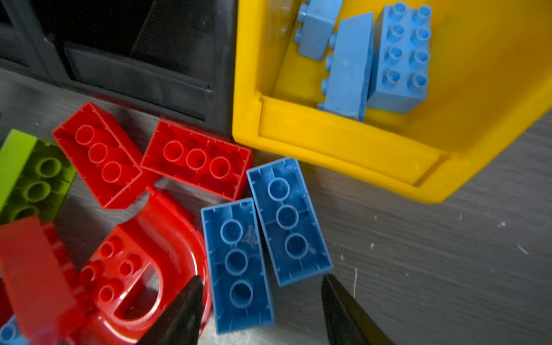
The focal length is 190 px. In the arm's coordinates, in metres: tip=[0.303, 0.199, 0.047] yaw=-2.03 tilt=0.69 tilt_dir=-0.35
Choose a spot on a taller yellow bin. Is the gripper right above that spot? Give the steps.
Taller yellow bin: pixel (343, 140)
Going straight down, the gripper lands at: (264, 276)
Gap right in the image ≈ 0.043 m
Gap up in the image ≈ 0.066 m
Image right, in the arm's axes = (cos(yaw), sin(yaw)) = (cos(-2.03), sin(-2.03)) = (-0.443, -0.896)
Image up, in the arm's axes = (-sin(yaw), cos(yaw)) = (0.896, -0.443)
Move = gap right × image right + gap up × image up = 0.043 × (-0.443, -0.896) + 0.066 × (0.896, -0.443) = (0.040, -0.068) m
Target = tip + move = (0.303, 0.199) + (0.040, -0.068) = (0.343, 0.131) m
Length of the move = √(0.040² + (-0.068)²) = 0.079 m
Lined up (within 0.02 m)? 0.079 ≥ 0.02, so no
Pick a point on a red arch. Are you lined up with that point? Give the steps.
Red arch: pixel (167, 239)
Going straight down, the gripper lands at: (264, 276)
Gap right in the image ≈ -0.062 m
Gap up in the image ≈ 0.019 m
Image right, in the arm's axes = (cos(yaw), sin(yaw)) = (cos(-2.03), sin(-2.03)) = (-0.443, -0.896)
Image up, in the arm's axes = (-sin(yaw), cos(yaw)) = (0.896, -0.443)
Move = gap right × image right + gap up × image up = -0.062 × (-0.443, -0.896) + 0.019 × (0.896, -0.443) = (0.044, 0.047) m
Target = tip + move = (0.303, 0.199) + (0.044, 0.047) = (0.347, 0.246) m
Length of the move = √(0.044² + 0.047²) = 0.064 m
Lined up (within 0.02 m)? 0.064 ≥ 0.02, so no
